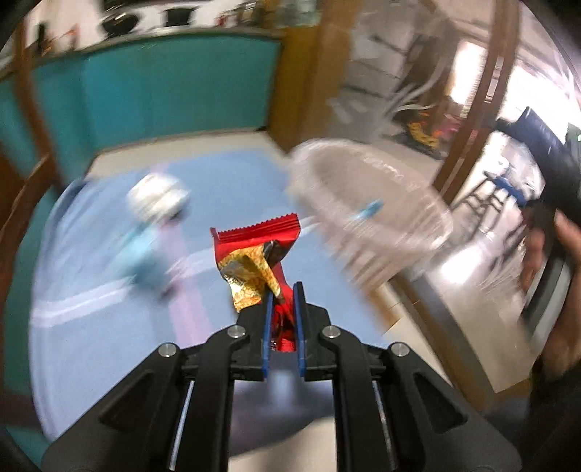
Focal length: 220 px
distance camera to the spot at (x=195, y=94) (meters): 1.148
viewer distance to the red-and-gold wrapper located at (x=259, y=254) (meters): 0.111
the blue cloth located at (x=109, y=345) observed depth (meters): 0.146
